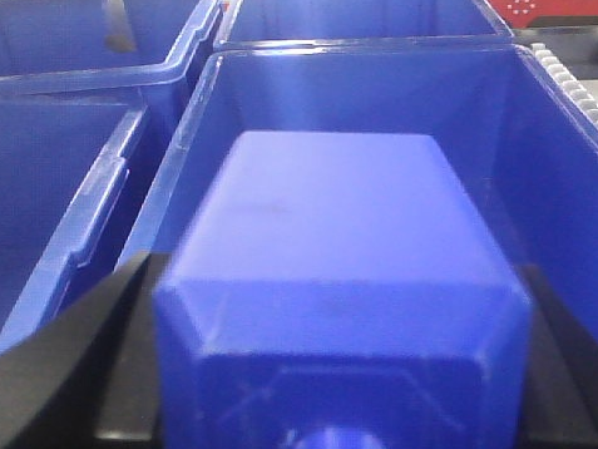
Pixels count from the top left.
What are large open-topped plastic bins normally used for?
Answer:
They are normally used for storing, sorting or carrying items.
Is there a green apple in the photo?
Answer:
No, there is no green apple in view.
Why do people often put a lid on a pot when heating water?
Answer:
A lid traps heat, so the water boils faster.
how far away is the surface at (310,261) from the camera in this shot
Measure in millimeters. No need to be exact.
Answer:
78 millimeters
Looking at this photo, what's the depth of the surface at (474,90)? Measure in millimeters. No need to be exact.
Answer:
676 millimeters
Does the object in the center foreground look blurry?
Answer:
Yes, it does.
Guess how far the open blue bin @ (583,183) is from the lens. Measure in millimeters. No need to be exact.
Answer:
486 millimeters
